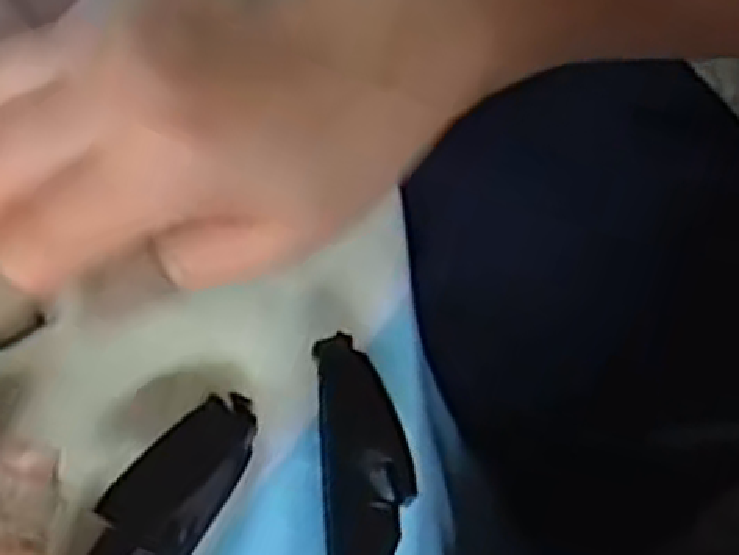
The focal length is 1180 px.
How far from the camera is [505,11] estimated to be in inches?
12.21

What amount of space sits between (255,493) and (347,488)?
0.094 ft

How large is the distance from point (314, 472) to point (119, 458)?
0.170 feet

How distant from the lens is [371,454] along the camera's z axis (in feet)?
0.99

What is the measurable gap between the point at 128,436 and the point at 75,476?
0.02 meters

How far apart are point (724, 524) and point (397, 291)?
0.650ft

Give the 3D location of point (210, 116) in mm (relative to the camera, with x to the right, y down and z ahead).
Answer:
(-35, -36, 266)

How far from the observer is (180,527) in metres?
0.30

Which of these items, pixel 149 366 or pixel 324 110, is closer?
pixel 324 110

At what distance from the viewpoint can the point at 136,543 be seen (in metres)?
0.29

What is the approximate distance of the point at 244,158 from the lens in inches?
10.61

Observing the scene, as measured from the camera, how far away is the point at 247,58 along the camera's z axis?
0.28 m

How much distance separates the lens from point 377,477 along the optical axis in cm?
29.9

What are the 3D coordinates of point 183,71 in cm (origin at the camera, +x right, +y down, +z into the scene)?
(-4.2, -4.7, 27.3)

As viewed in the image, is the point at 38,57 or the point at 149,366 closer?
the point at 38,57

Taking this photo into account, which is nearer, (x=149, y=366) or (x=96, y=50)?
(x=96, y=50)

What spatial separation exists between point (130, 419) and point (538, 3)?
0.513ft

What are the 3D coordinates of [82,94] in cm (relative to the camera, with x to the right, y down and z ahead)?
(-6.5, -4.1, 27.1)

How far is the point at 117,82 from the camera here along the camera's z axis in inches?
10.56

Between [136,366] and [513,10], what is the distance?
0.14 meters

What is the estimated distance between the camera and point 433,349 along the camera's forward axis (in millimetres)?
457
